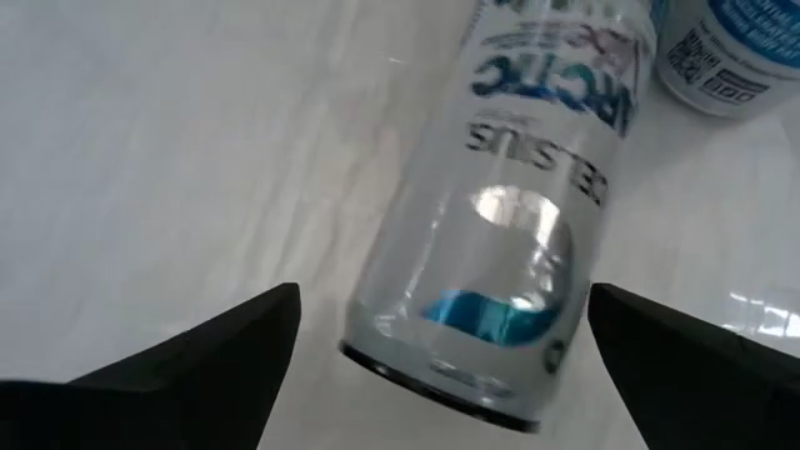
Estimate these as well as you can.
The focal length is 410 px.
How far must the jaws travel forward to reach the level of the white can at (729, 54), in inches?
1.5in more.
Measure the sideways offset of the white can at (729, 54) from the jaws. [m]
Estimate: 0.091m right.
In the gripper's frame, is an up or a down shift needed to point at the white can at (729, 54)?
Shift up.
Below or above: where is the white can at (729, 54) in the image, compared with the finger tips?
The white can at (729, 54) appears above the finger tips in the image.
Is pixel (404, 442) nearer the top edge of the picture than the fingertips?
No.
